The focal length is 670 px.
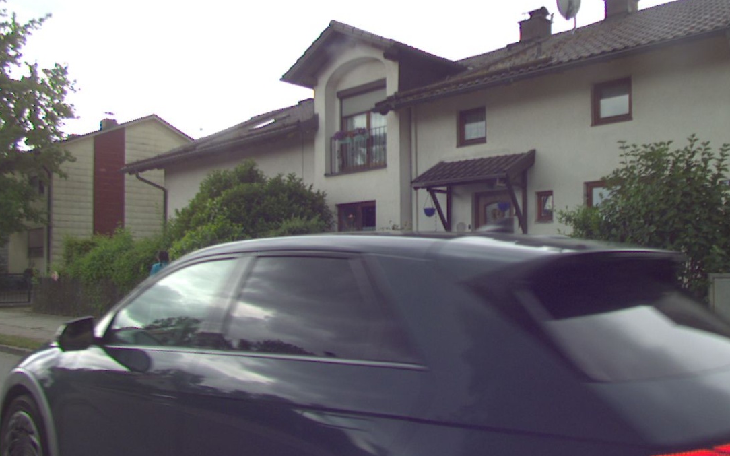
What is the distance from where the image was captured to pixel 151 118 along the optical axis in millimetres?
34561

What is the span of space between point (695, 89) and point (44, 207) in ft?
96.4

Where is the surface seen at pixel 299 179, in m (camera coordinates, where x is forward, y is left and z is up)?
(18.44, 1.74, 1.28)

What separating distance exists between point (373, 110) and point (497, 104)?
2.77 m

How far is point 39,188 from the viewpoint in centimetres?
3442

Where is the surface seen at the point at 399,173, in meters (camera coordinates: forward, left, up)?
(15.29, -0.80, 1.20)

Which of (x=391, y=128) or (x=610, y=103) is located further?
(x=391, y=128)

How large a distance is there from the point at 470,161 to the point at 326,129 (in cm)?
463

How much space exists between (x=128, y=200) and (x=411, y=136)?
22.4m

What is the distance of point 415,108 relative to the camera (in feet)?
50.7

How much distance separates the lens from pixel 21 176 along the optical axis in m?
29.1

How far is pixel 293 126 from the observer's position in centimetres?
1735

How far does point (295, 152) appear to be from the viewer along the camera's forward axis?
61.3ft

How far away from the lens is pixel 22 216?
29.2 m

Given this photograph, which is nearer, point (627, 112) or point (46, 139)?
point (627, 112)

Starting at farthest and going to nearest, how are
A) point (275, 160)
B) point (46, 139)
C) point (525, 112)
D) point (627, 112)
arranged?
point (46, 139), point (275, 160), point (525, 112), point (627, 112)

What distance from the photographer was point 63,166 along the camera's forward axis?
31844mm

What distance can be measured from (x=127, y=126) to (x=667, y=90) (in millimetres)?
28014

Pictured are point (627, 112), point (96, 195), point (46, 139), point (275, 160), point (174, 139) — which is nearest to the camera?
point (627, 112)

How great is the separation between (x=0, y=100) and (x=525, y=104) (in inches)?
987

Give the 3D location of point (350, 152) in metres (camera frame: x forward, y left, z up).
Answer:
(17.39, 0.34, 1.88)

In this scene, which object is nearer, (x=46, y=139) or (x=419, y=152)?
(x=419, y=152)

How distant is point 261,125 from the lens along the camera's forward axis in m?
22.3
